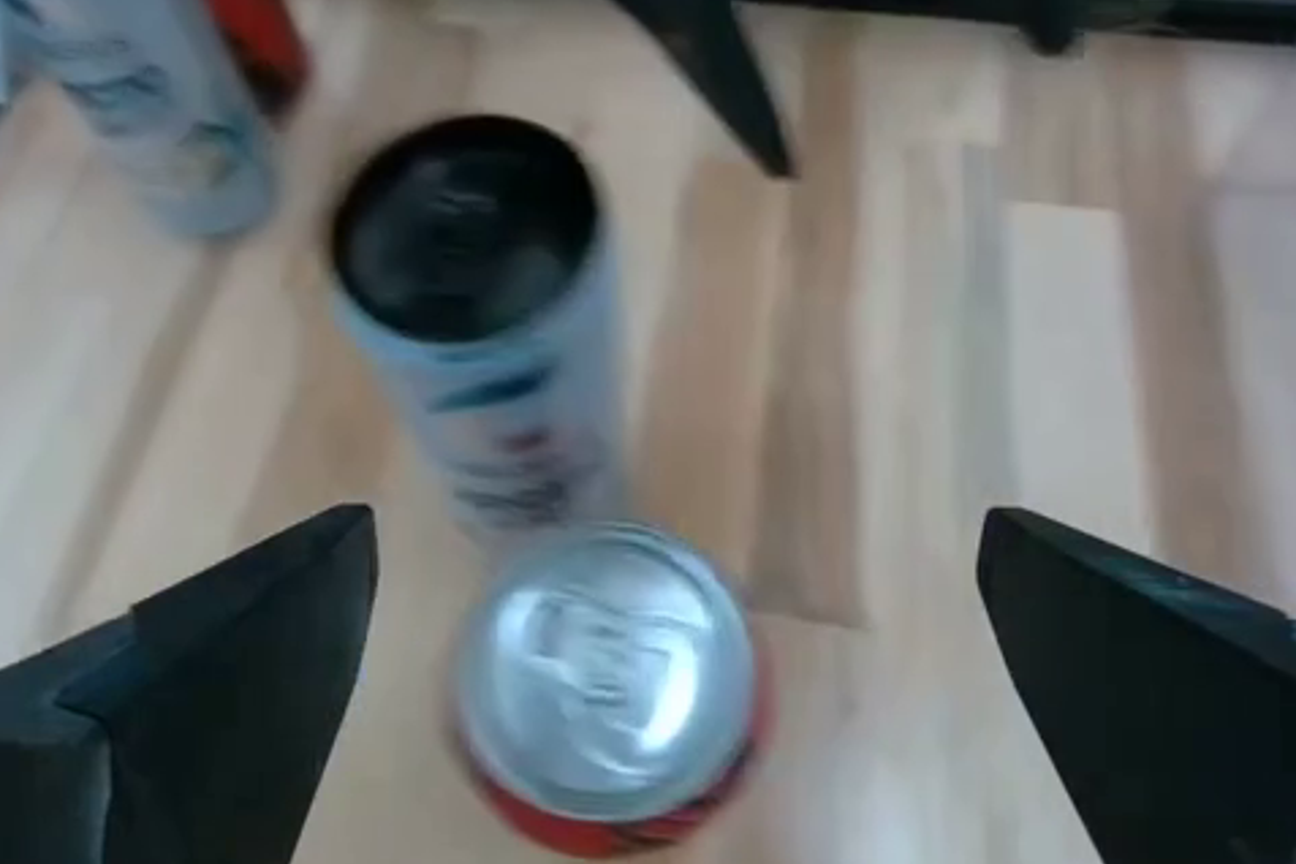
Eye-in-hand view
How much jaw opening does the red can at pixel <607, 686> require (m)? about 0.055 metres
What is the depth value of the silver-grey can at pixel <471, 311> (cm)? about 16.6 centimetres
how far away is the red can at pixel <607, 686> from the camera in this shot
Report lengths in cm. about 16.1 centimetres
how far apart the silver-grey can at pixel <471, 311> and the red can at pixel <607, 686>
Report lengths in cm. about 7.4 centimetres
